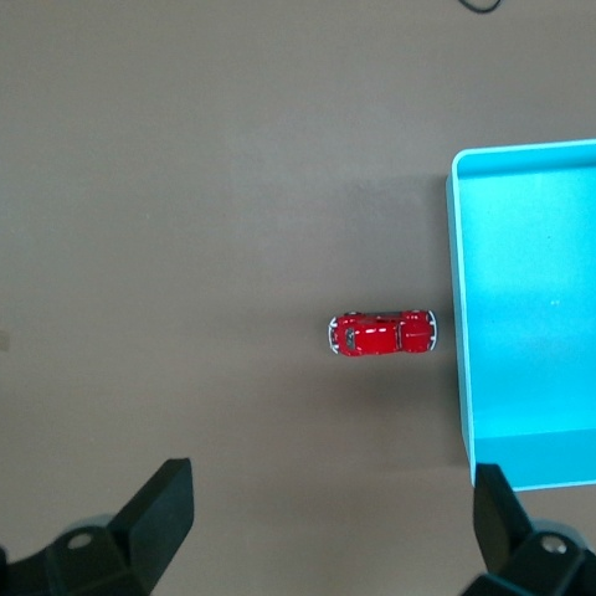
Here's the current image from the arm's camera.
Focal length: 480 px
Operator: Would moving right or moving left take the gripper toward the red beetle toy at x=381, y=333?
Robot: Right
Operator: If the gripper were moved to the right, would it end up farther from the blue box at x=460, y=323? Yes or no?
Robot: No
